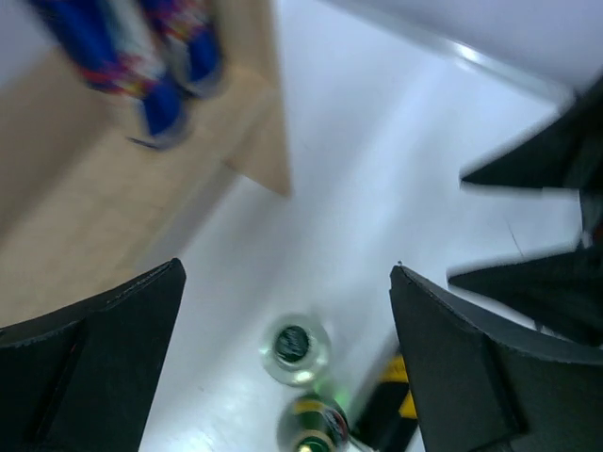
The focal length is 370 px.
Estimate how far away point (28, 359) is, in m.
0.065
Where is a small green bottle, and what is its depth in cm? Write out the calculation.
Position in the image: (313, 426)
Edges: (280, 422), (347, 422)
Size in pixels = 347 − 280 = 67 px
True size ≈ 5.3 cm
Distance = focal length × true size / size in pixels = 370 × 5.3 / 67 = 29.3 cm
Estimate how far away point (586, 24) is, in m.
0.522
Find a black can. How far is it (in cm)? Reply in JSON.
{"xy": [386, 426], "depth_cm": 34.2}
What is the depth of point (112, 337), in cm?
9.4
